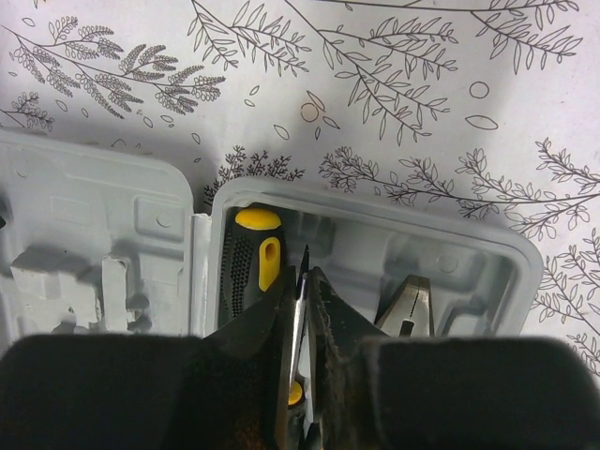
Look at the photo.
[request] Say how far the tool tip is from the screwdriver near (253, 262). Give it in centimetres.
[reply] It's 2.1 cm.
